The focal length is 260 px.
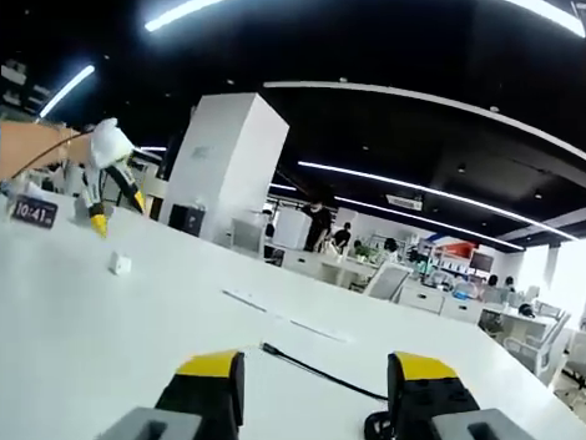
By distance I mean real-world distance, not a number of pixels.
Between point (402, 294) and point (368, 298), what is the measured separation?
1399mm

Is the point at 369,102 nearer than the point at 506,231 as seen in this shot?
Yes

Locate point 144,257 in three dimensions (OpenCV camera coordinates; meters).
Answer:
(-0.402, 0.091, 0.620)

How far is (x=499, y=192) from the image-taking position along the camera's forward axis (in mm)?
3554

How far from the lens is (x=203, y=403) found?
0.206ft

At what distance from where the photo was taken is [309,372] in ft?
0.960

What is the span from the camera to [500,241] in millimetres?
4103

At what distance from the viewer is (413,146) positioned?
139.03 inches

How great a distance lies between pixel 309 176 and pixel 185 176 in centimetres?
262.7

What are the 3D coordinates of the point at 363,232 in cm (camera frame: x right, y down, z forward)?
(131.8, 22.6, 480.9)

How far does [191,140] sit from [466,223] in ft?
16.658

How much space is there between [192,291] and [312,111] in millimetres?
3582

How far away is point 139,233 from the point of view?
3.105 ft

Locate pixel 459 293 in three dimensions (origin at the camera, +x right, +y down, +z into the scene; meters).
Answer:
(1.758, 0.757, 2.306)

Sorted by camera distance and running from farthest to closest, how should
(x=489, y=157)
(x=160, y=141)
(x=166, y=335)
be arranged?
(x=160, y=141), (x=489, y=157), (x=166, y=335)

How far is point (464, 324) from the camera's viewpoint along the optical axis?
2.685 ft

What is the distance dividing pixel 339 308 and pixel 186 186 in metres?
3.197

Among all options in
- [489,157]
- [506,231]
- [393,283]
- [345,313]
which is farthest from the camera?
[506,231]

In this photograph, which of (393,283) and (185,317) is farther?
(393,283)

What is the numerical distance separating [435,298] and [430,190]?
9.774 ft

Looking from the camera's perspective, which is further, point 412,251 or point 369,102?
point 412,251

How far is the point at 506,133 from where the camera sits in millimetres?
2280

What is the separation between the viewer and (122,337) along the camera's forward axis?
23.4 centimetres
